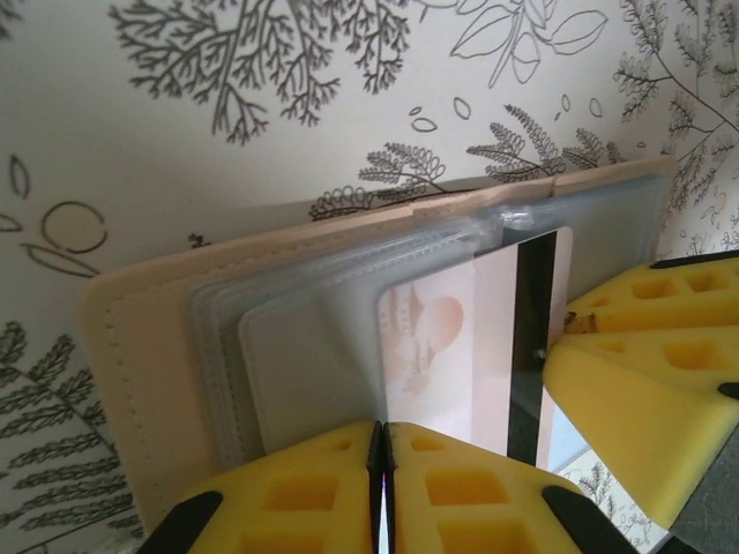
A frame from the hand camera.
camera depth of the spot at (122, 431) (centimetres): 7.0
the spot at (557, 267) distance from lens (centimetres): 10.9
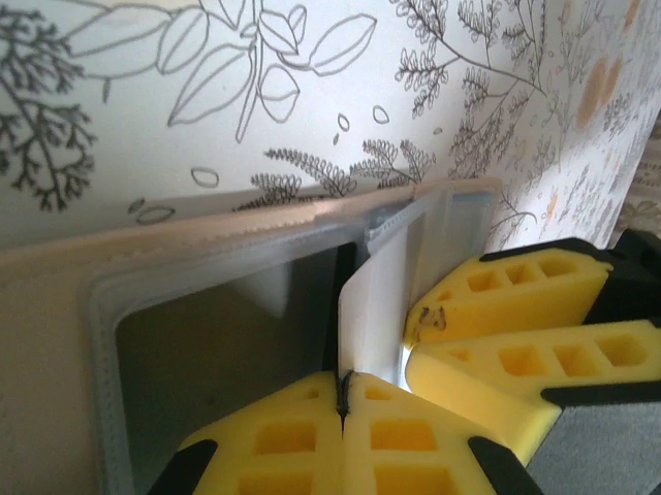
camera depth of the spot at (617, 368) (centimetres): 9.3
the spot at (357, 399) distance from lens (centimetres): 7.6
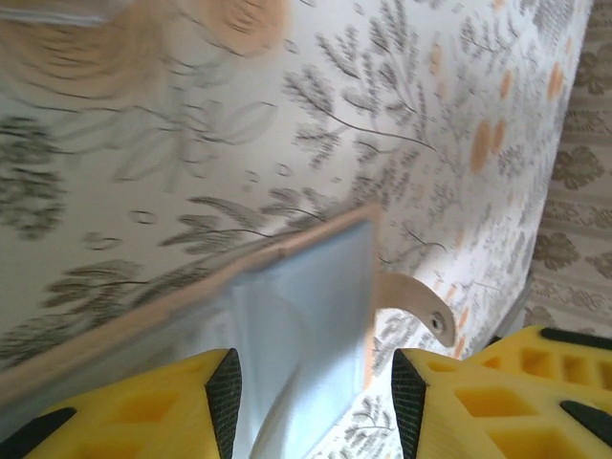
camera depth of the spot at (556, 98) (centimetres): 43.1
the spot at (154, 325) distance from lens (centimetres): 9.5
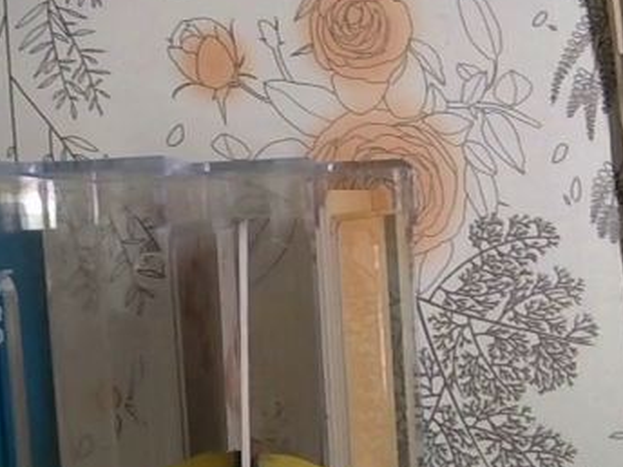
camera depth of the spot at (469, 228) (centimetres): 18.6
the spot at (122, 310) distance from lens (centimetres): 17.5
